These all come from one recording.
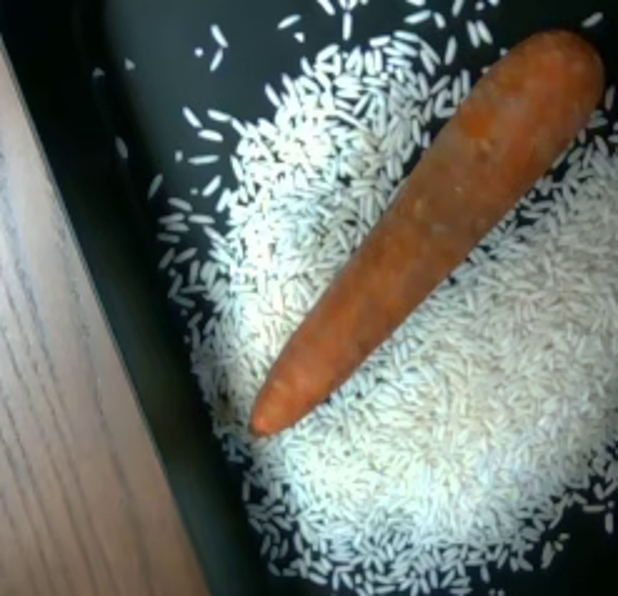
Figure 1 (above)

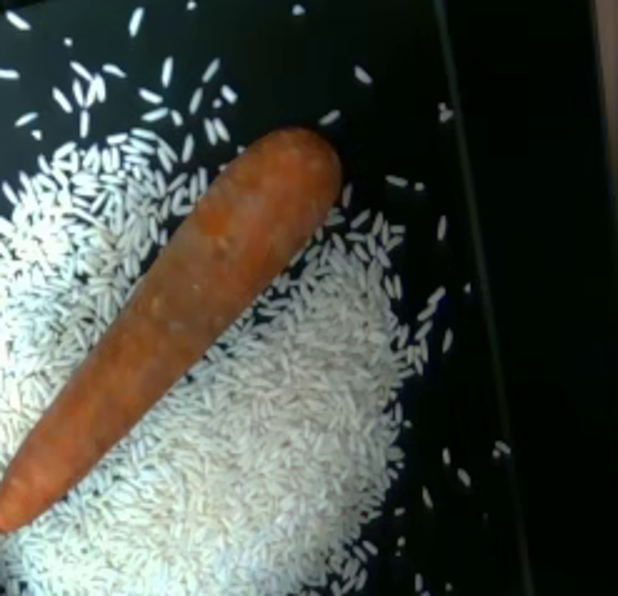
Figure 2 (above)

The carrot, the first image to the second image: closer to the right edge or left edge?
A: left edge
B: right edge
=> A
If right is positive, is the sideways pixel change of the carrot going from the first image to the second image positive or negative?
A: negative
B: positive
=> A
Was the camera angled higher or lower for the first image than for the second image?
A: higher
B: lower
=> B
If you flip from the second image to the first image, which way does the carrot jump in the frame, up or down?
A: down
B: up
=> B
